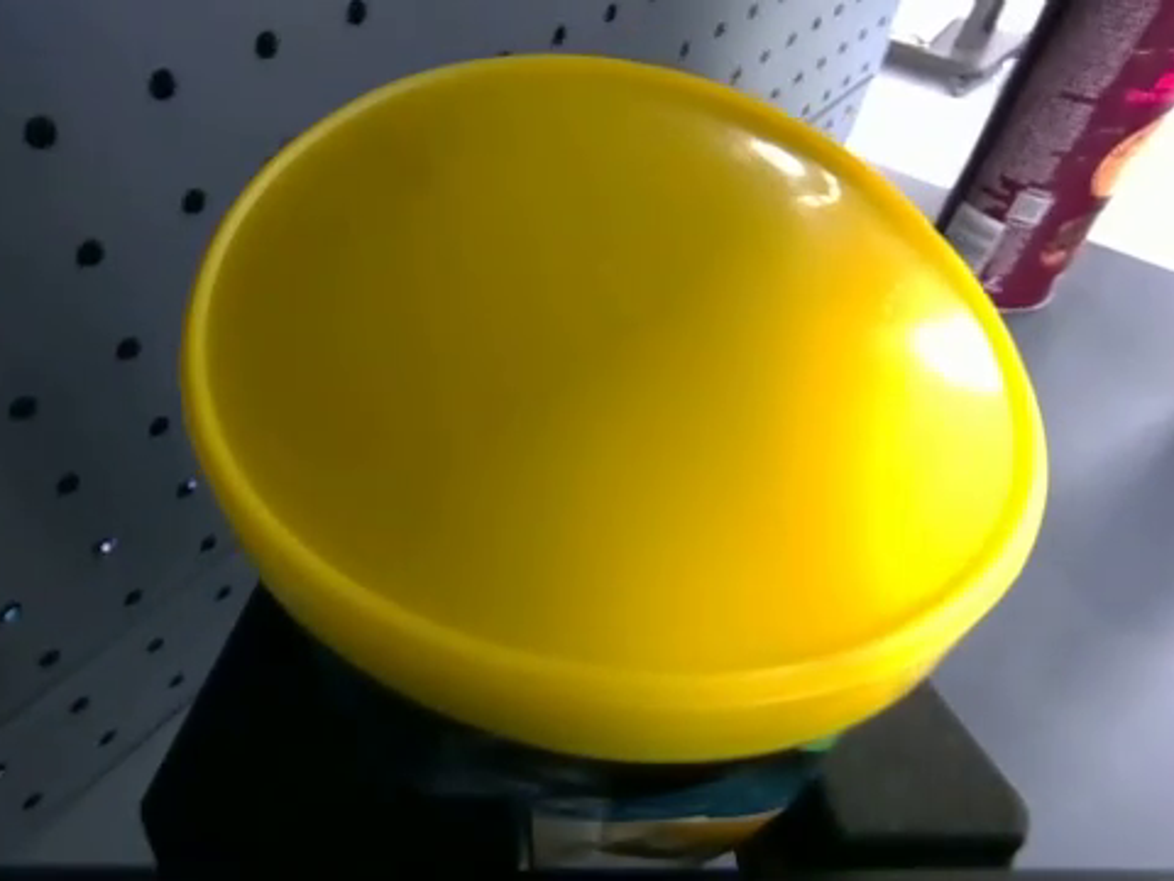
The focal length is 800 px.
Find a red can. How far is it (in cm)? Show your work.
Pixel: (1118, 52)
Endpoints: (1009, 82), (1127, 160)
Apparent span = sqrt((1127 - 1009)^2 + (160 - 82)^2) = 141 px
Physical span: about 5.7 cm
Depth = focal length * physical span / apparent span = 800 * 5.7 / 141 = 32.3 cm
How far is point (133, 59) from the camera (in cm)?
15.6
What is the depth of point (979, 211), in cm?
36.5
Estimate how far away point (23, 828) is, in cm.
23.8
